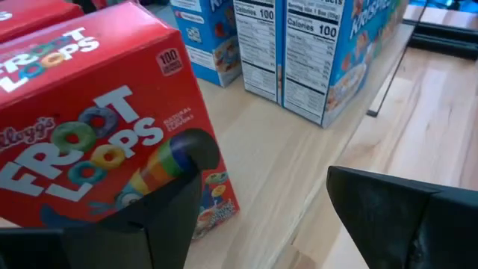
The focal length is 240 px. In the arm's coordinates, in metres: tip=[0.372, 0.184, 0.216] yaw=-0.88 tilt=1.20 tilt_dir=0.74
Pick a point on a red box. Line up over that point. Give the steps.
Red box: at (27, 15)
Spot straight below the gripper: (269, 237)
Gap right in the picture ≈ -0.086 m
Gap up in the picture ≈ 0.032 m
Picture right, in the arm's axes = (cos(yaw), sin(yaw)) = (cos(-0.88), sin(-0.88)) = (0.637, -0.771)
Picture up, in the arm's axes = (-sin(yaw), cos(yaw)) = (0.771, 0.637)
Move = gap right × picture right + gap up × picture up = -0.086 × (0.637, -0.771) + 0.032 × (0.771, 0.637) = (-0.030, 0.087) m
New position = tip + move = (0.372, 0.184) + (-0.030, 0.087) = (0.342, 0.271) m
Distance to move = √((-0.030)² + 0.087²) = 0.092 m
Lined up before the move (within 0.02 m)? 0.092 ≥ 0.02, so no
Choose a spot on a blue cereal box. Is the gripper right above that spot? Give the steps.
Blue cereal box: at (259, 13)
Spot straight below the gripper: (269, 237)
Gap right in the picture ≈ 0.007 m, ignoring height (the point only appears left of the landing spot because of the viewpoint)
Gap up in the picture ≈ 0.110 m
Picture right, in the arm's axes = (cos(yaw), sin(yaw)) = (cos(-0.88), sin(-0.88)) = (0.637, -0.771)
Picture up, in the arm's axes = (-sin(yaw), cos(yaw)) = (0.771, 0.637)
Move = gap right × picture right + gap up × picture up = 0.007 × (0.637, -0.771) + 0.110 × (0.771, 0.637) = (0.089, 0.065) m
New position = tip + move = (0.372, 0.184) + (0.089, 0.065) = (0.461, 0.249) m
Distance to move = √(0.089² + 0.065²) = 0.110 m
Lined up (within 0.02 m)? 0.110 ≥ 0.02, so no
